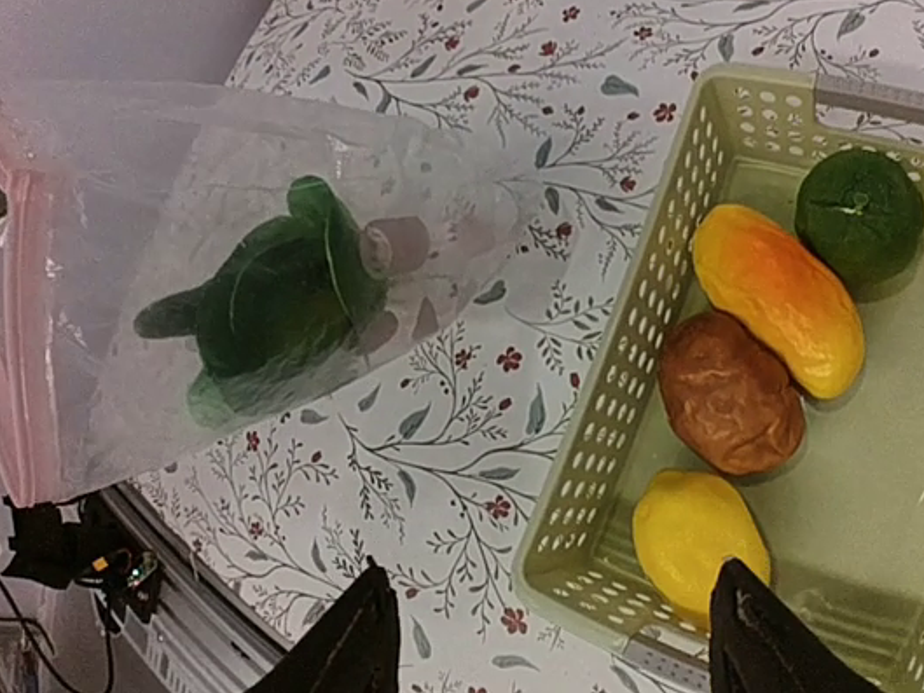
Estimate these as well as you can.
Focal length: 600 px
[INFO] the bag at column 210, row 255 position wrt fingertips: Left: 111 mm / up: 22 mm / forward: 101 mm
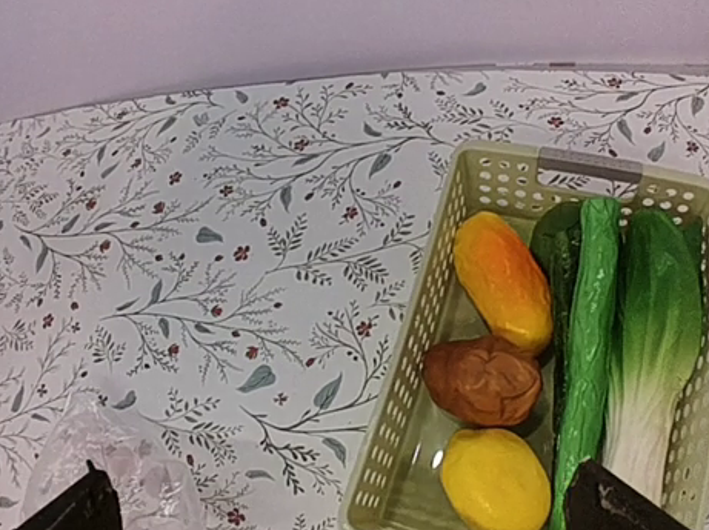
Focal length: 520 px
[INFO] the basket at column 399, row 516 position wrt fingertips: Right: 45 mm / down: 232 mm / forward: 151 mm
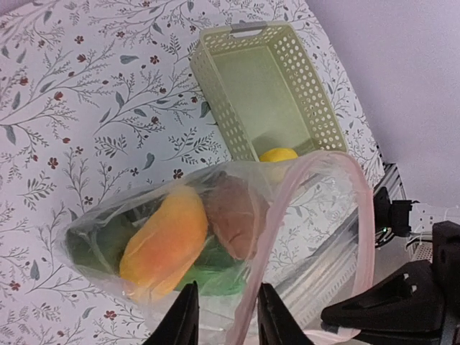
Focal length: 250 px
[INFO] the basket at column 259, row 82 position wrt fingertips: Right: 62 mm / up: 44 mm / forward: 429 mm
